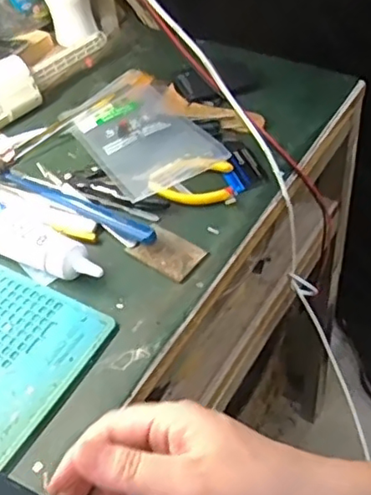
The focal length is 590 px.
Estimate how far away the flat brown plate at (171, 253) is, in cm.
47.6
